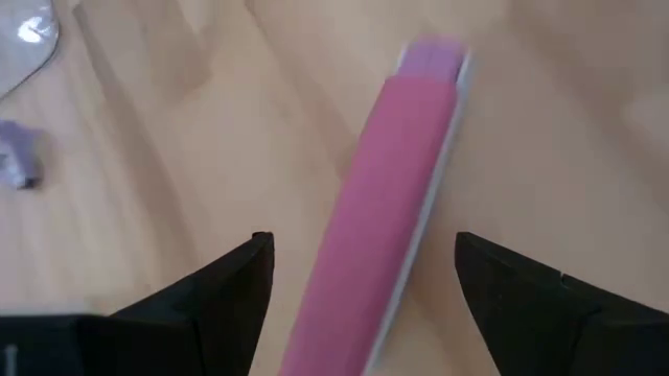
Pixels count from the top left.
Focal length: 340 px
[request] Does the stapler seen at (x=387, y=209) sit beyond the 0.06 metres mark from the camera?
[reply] yes
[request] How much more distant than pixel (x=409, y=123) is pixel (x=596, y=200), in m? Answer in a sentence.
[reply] The depth gap between pixel (x=409, y=123) and the farther pixel (x=596, y=200) is 0.026 metres.
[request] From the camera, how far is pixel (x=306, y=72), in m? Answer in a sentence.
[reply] Measured from the camera, pixel (x=306, y=72) is 0.225 metres away.
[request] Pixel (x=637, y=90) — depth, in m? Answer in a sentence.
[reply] Seen from the camera, pixel (x=637, y=90) lies at a depth of 0.169 metres.
